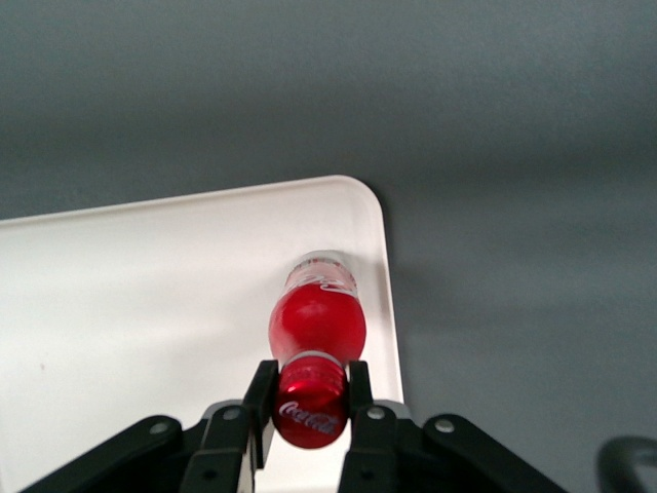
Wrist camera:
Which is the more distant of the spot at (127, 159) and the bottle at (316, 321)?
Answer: It's the spot at (127, 159).
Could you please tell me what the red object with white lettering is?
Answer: A small Coca-Cola bottle.
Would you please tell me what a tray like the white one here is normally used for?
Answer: It is normally used for holding or carrying items.
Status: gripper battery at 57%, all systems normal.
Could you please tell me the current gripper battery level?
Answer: The gripper battery is at 57%.
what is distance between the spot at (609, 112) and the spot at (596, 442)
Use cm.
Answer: It's about 26.6 cm.
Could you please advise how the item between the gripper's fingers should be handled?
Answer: Grip gently and avoid squeezing.
